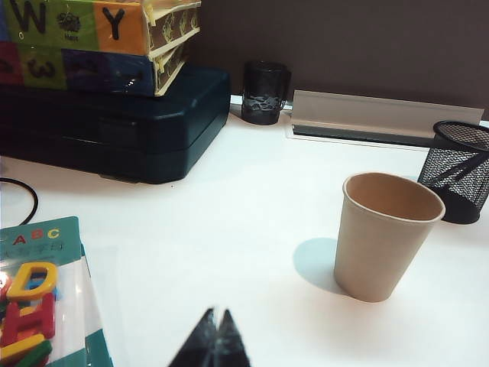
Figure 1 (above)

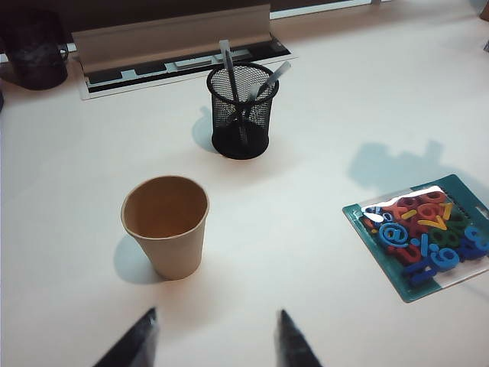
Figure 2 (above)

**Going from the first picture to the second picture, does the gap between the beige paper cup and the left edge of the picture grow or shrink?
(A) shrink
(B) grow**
(A)

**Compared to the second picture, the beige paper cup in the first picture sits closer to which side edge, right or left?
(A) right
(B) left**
(A)

